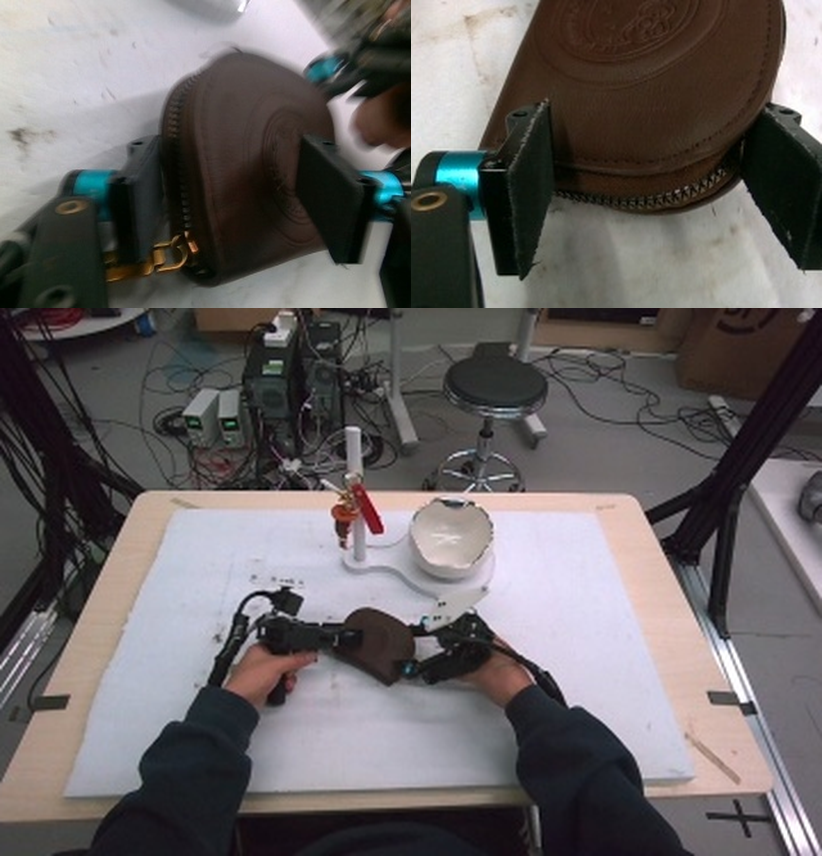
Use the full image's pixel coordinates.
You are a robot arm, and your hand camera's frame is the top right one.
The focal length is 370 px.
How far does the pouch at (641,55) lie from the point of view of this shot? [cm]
10.4 cm.
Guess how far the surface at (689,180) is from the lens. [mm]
93 mm.
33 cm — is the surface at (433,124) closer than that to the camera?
Yes.
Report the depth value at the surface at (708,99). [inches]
3.7 in.
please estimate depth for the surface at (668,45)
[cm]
10.3 cm.
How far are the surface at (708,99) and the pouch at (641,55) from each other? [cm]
2.4 cm.
